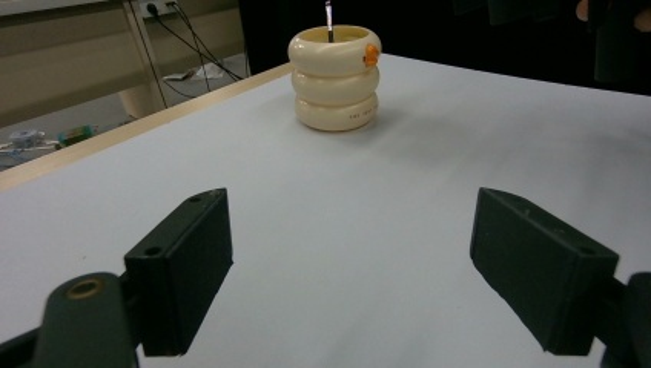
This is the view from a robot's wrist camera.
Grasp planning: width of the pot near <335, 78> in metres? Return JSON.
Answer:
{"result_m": 0.096}
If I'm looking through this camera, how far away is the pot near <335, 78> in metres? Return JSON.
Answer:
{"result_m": 0.350}
